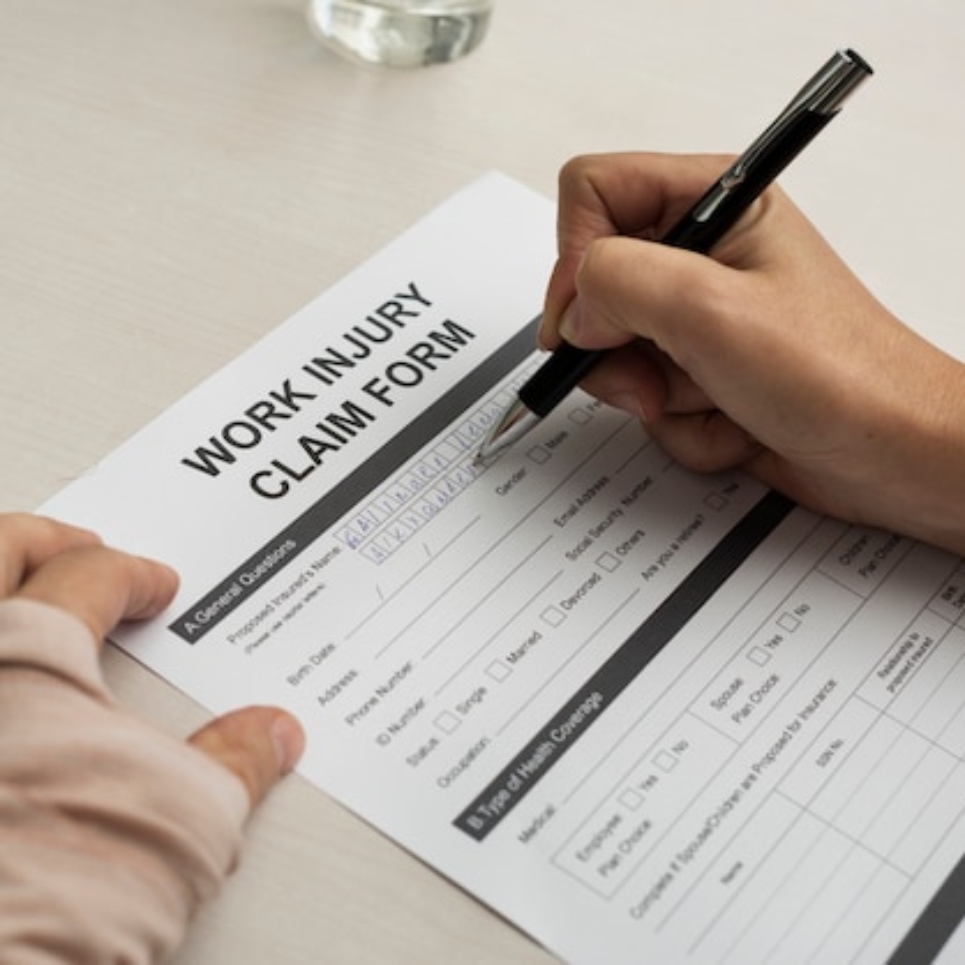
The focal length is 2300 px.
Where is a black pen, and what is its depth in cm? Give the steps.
Position in the image: (698, 232)
Edges: (481, 458), (859, 61)
Apparent size = √((859 − 481)² + (458 − 61)²) = 548 px
Real size ≈ 12.3 cm
Depth = focal length × real size / apparent size = 2300 × 12.3 / 548 = 51.6 cm
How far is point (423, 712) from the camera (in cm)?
49.0
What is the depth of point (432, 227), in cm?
59.1
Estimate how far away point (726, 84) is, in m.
0.635
